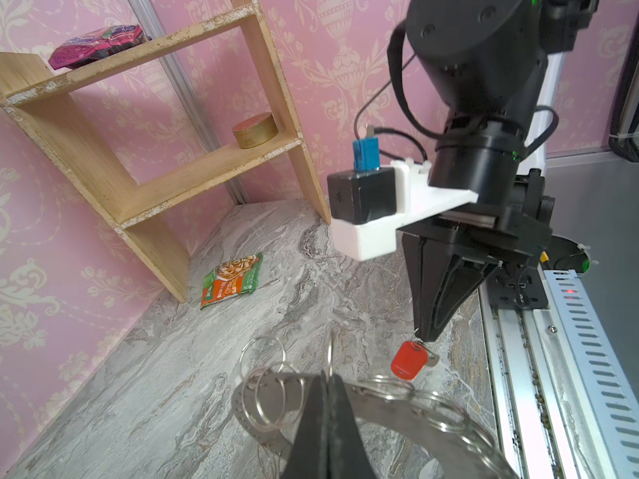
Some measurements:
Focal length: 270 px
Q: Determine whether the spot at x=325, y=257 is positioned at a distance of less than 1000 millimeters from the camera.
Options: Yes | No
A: Yes
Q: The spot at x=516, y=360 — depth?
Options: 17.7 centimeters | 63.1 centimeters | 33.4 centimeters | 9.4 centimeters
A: 33.4 centimeters
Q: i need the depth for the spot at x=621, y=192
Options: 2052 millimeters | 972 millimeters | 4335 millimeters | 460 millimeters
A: 460 millimeters
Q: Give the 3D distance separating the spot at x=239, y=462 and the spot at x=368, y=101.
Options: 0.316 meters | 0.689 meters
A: 0.689 meters
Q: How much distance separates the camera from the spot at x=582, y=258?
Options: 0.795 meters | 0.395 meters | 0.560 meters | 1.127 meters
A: 0.395 meters
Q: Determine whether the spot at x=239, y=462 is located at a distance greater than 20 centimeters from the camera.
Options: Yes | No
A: Yes
